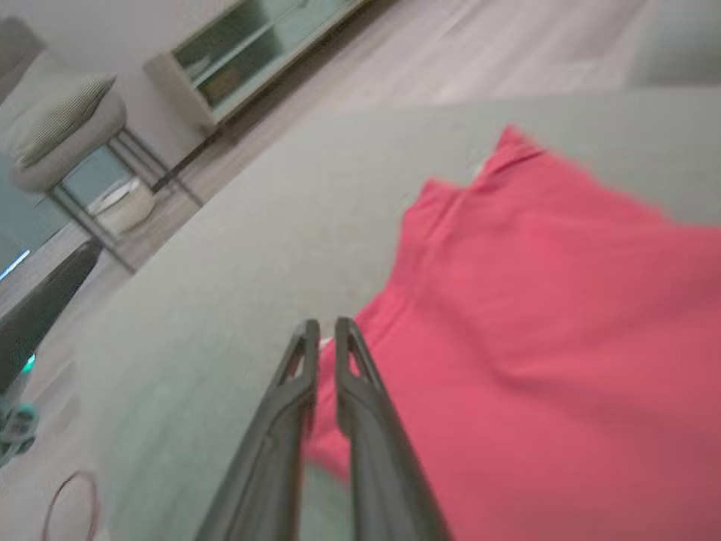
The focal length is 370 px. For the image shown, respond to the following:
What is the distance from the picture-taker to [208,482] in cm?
19.7

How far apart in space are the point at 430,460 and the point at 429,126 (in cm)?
31.2

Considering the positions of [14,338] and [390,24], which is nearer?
[14,338]

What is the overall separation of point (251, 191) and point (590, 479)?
0.428 m

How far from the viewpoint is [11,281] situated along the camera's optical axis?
2.238 metres

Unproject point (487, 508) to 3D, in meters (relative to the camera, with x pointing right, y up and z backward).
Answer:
(0.037, -0.069, -0.105)

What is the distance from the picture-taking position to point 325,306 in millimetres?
240

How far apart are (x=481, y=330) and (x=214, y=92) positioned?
6.974ft

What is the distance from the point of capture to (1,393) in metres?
0.148

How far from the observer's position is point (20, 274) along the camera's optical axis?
2.219 meters

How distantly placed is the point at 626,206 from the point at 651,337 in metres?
0.066

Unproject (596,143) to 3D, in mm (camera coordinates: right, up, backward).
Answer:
(144, 78, -245)

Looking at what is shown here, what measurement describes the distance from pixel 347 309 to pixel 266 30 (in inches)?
83.41

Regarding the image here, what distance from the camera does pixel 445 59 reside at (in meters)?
1.436

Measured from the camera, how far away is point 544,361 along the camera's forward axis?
130mm

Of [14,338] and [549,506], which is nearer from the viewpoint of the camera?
[549,506]

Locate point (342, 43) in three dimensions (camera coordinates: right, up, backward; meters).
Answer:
(-0.114, 1.337, -2.281)

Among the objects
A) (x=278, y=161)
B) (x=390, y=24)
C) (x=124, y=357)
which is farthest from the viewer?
(x=390, y=24)

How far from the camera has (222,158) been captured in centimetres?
188.3

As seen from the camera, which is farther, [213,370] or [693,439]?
[213,370]

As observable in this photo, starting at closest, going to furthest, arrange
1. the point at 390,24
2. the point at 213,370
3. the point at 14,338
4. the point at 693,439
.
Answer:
the point at 693,439, the point at 14,338, the point at 213,370, the point at 390,24

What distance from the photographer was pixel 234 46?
1866 millimetres
